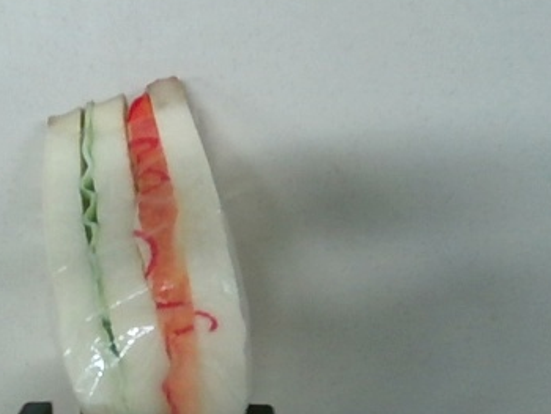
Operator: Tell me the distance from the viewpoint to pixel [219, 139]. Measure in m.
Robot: 0.207 metres
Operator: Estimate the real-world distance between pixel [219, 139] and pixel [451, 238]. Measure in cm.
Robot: 8.9 centimetres
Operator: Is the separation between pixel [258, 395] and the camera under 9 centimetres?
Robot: No
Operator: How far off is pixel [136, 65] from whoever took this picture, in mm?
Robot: 199 millimetres
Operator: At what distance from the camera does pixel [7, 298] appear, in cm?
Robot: 20.8 centimetres
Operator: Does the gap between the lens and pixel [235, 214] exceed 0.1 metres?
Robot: Yes
